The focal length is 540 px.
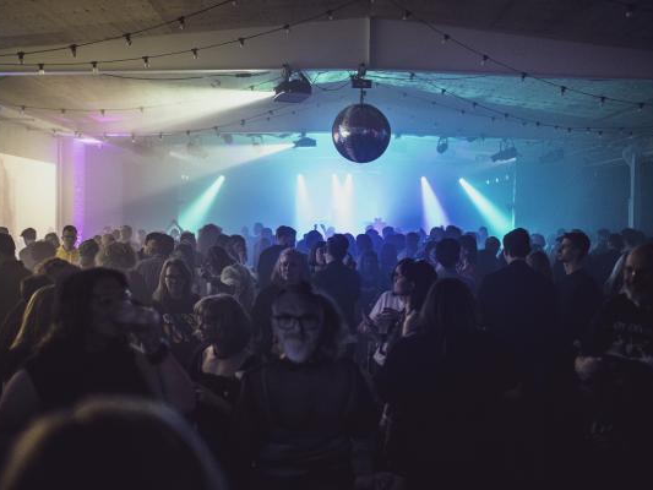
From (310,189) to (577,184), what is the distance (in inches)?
446

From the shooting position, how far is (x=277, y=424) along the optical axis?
2.11 meters

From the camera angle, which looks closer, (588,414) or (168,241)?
(588,414)

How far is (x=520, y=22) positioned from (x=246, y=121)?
686 cm

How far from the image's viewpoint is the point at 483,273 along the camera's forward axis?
6.76 metres

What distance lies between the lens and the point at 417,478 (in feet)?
8.38

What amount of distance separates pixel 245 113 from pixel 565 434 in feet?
29.0

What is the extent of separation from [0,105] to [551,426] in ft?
33.3

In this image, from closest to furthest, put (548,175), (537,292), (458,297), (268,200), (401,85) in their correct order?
(458,297) < (537,292) < (401,85) < (548,175) < (268,200)

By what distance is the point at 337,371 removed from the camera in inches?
86.7

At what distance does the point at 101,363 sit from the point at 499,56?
6583 mm

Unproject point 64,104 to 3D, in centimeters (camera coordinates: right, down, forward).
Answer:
(-481, -257, 992)

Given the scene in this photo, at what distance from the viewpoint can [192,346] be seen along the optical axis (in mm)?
3742

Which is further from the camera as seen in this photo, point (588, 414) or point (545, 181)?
point (545, 181)

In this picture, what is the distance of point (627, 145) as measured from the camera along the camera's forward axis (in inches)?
541

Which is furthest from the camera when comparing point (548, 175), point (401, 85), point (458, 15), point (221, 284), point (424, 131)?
point (548, 175)

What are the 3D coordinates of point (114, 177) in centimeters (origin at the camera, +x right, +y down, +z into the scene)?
(-695, -223, 1771)

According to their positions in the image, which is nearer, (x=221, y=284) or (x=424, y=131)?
(x=221, y=284)

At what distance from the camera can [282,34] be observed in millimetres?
6930

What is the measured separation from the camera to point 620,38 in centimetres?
675

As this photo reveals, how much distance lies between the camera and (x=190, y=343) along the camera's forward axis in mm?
3752

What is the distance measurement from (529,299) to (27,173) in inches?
499

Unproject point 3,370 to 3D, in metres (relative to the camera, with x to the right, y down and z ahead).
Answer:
(-1.78, 0.69, 2.98)
